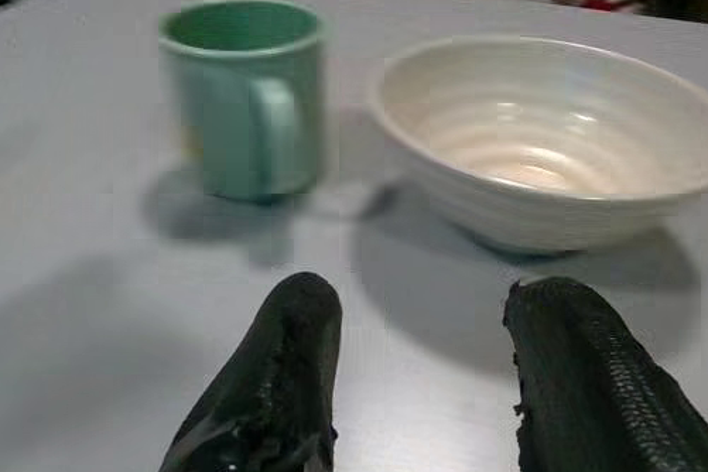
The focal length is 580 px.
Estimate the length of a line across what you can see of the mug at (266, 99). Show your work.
Real span ≈ 7.1 cm
Edges: (179, 106), (324, 96)
Span in the image = sqrt((324 - 179)^2 + (106 - 96)^2) = 145 px
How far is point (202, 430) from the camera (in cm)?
6.3
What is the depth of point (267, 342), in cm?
7.6
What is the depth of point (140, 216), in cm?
28.9
